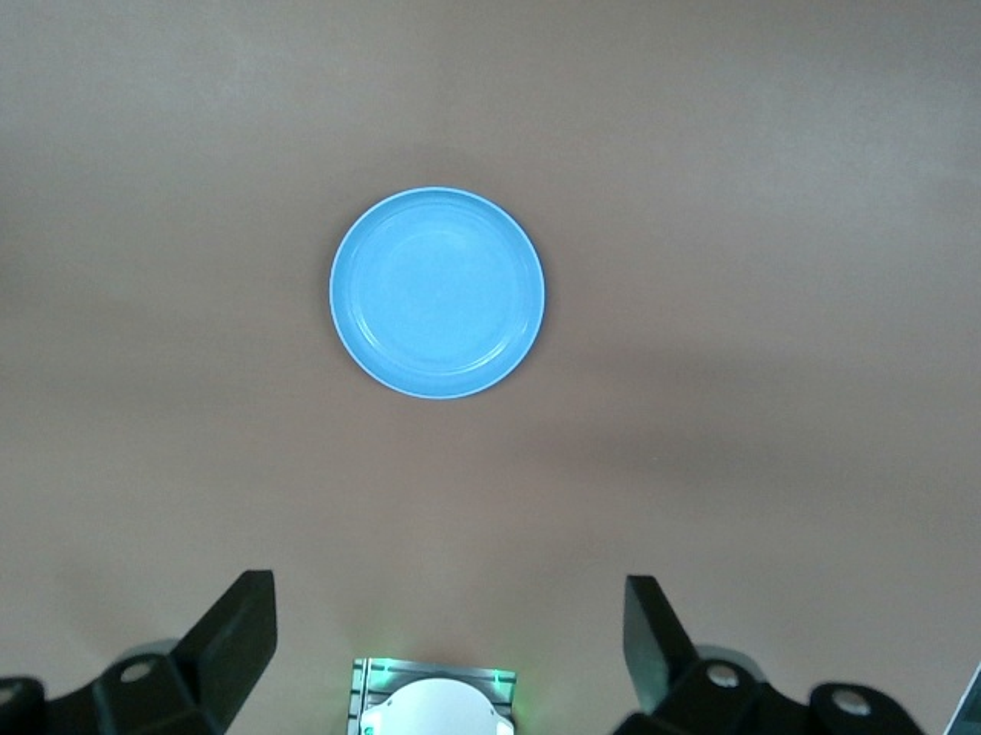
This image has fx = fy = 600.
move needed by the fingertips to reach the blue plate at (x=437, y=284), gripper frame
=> From the current fingertip position, the blue plate at (x=437, y=284) is reached by moving 4.0 centimeters to the left, 9.4 centimeters up and 42.0 centimeters forward.
